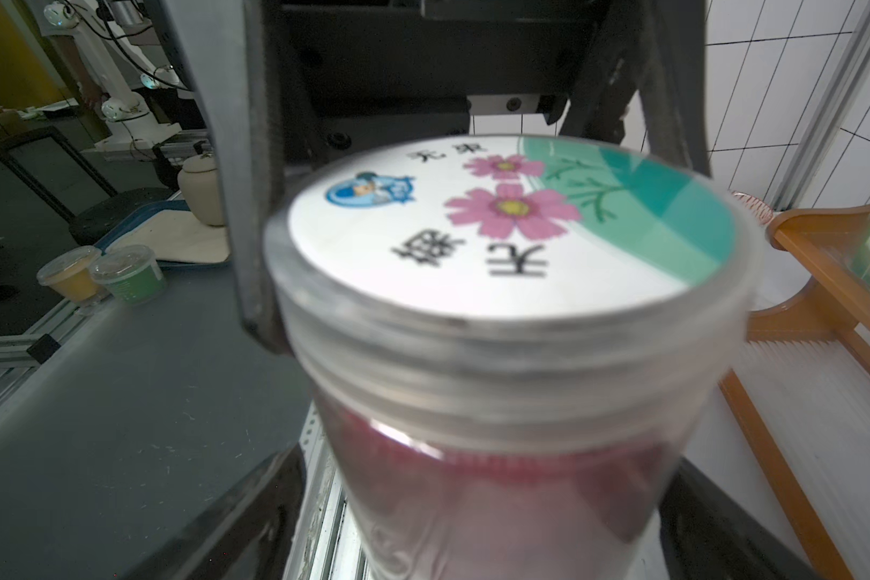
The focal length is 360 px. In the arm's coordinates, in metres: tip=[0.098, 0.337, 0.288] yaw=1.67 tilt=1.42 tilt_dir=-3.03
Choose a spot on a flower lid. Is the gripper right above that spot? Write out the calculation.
Flower lid: pixel (491, 228)
Spot straight below the gripper: (477, 470)
Error right in the picture ≈ 0.003 m
Error up in the picture ≈ -0.002 m
Picture right, in the arm's axes = (cos(yaw), sin(yaw)) = (cos(1.67), sin(1.67)) = (-0.099, 0.995)
Picture up, in the arm's axes = (-sin(yaw), cos(yaw)) = (-0.995, -0.099)
Move = error right × picture right + error up × picture up = 0.003 × (-0.099, 0.995) + (-0.002) × (-0.995, -0.099) = (0.002, 0.003) m
New position = tip + move = (0.098, 0.337) + (0.002, 0.003) = (0.100, 0.340) m
Length of the move = √(0.002² + 0.003²) = 0.004 m
Lined up (within 0.02 m)? 0.004 < 0.02, so yes
